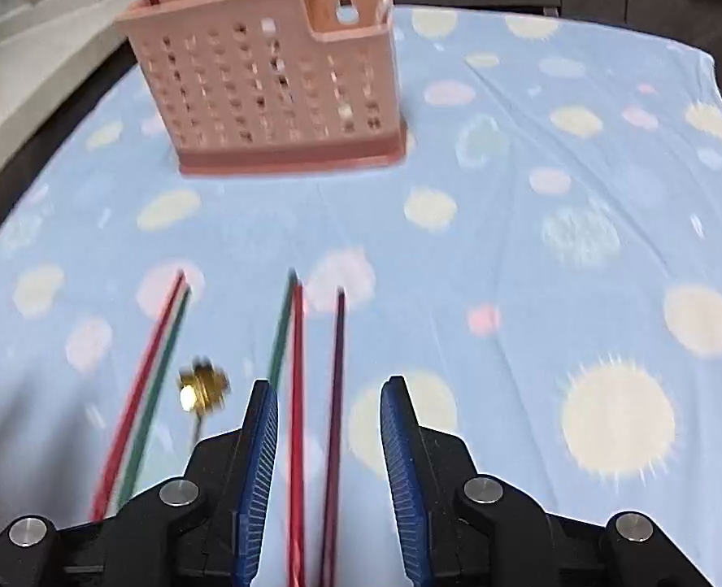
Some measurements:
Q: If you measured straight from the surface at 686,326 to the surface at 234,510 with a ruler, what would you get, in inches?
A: 10.3 in
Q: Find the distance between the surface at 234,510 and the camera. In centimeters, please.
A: 7.6 cm
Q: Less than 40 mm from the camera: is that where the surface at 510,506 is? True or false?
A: false
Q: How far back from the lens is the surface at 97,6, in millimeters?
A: 696 mm
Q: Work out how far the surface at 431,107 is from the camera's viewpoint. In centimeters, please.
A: 40.0 cm
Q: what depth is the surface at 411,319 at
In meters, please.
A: 0.269 m
